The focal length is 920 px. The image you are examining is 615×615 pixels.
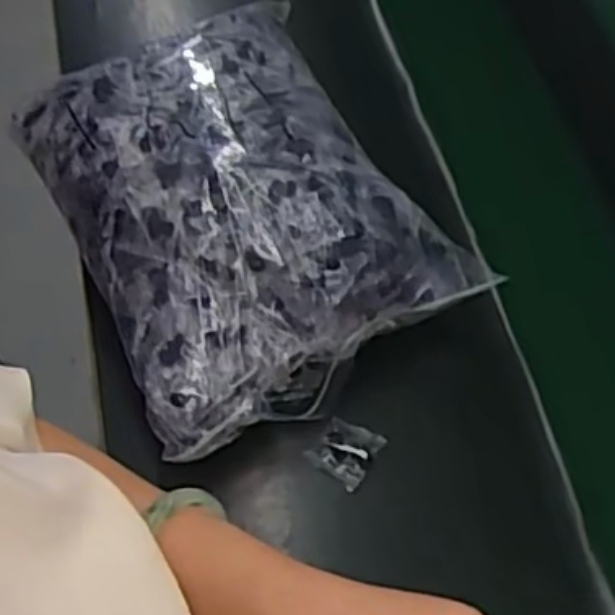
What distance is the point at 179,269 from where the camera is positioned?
2.495 feet

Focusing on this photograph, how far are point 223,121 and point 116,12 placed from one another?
1.413ft

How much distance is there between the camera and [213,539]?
390 millimetres

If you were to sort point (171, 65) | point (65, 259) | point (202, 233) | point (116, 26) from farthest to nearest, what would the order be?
point (116, 26) → point (65, 259) → point (171, 65) → point (202, 233)

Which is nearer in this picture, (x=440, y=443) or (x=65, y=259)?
(x=440, y=443)

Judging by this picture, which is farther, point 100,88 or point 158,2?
point 158,2

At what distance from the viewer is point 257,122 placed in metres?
0.805

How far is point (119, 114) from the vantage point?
836 millimetres

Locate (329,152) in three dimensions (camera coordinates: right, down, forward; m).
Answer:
(0.019, -0.133, 0.797)

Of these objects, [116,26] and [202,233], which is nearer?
[202,233]

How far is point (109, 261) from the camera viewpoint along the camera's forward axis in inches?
31.36

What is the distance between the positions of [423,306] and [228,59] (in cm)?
29.4

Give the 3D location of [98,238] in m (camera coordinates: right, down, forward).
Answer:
(-0.180, -0.059, 0.807)

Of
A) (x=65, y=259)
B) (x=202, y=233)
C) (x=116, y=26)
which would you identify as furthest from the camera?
(x=116, y=26)

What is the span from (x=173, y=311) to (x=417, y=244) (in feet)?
0.696

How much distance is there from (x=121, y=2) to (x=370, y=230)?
1.830 feet

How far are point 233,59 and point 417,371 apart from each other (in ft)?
1.111

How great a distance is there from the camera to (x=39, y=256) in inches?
41.14

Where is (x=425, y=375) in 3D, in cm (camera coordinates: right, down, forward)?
(11.4, 6.5, 88.6)

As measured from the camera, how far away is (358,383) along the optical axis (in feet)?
2.956

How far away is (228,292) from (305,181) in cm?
11.4

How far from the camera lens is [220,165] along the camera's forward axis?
774 millimetres

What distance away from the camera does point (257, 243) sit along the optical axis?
75.0 centimetres
